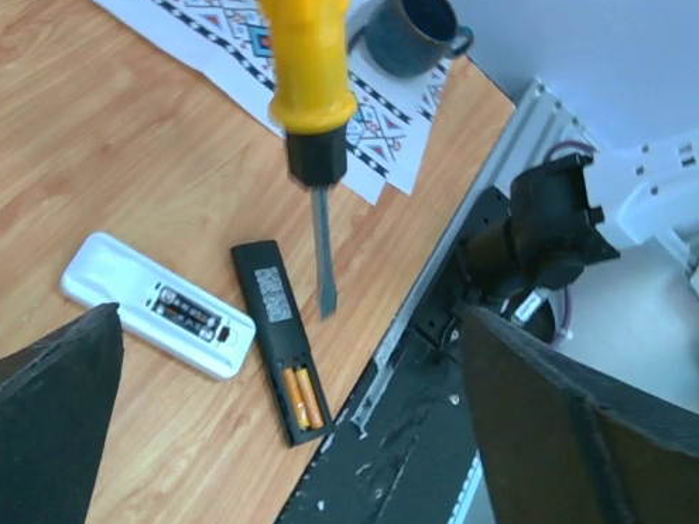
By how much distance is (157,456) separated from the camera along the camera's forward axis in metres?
0.382

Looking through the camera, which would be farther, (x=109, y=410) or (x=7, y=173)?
(x=7, y=173)

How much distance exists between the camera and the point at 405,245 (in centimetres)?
55.8

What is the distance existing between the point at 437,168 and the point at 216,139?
233 mm

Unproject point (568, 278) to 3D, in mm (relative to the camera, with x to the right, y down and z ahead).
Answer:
(167, 13, 487)

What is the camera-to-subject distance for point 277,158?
0.515 m

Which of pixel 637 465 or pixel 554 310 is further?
pixel 554 310

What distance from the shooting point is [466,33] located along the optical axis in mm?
629

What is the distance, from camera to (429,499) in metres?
0.472

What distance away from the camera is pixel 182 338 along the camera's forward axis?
397 millimetres

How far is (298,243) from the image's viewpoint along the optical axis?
497 mm

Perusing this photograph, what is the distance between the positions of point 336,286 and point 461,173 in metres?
0.211

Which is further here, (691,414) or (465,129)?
(465,129)

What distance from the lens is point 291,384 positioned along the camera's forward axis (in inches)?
17.19

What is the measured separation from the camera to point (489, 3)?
2.372 feet

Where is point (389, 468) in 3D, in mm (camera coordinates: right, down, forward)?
(28, 154, 466)

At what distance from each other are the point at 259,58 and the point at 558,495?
50.6cm

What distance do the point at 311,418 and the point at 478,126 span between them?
1.282ft

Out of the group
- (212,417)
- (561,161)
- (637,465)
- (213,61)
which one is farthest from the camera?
(213,61)

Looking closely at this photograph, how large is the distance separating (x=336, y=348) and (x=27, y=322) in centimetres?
22.5

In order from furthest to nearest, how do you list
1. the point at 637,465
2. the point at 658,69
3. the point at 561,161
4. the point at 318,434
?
1. the point at 658,69
2. the point at 561,161
3. the point at 318,434
4. the point at 637,465

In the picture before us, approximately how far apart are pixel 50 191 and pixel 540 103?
1.900 feet

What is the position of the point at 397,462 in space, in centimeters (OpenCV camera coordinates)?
(3.5, 15.2, 47.1)
